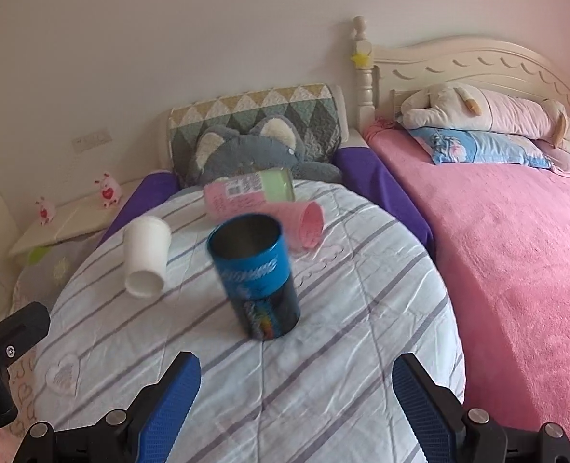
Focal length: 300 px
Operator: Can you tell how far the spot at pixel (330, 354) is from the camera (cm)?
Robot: That's 25.5 cm.
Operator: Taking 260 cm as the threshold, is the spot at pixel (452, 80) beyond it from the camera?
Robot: no
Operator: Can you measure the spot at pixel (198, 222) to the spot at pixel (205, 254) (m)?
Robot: Around 0.095 m.
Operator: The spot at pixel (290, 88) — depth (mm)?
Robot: The camera is 1135 mm from the spot at pixel (290, 88).
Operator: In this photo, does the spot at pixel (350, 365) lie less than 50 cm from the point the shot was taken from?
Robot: yes
